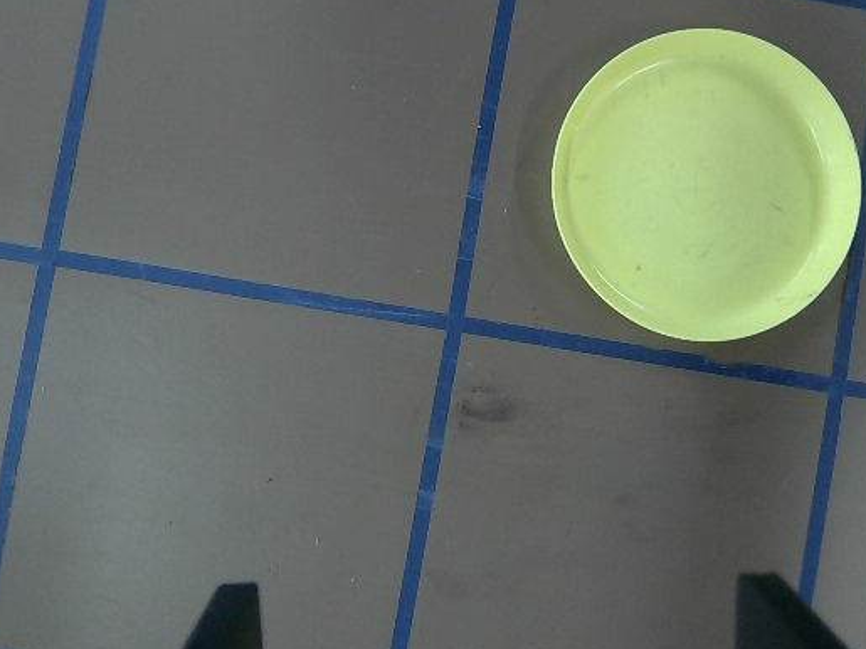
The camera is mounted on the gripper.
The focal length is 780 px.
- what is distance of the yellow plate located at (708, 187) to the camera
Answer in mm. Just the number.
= 471
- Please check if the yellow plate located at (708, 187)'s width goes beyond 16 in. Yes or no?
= No.
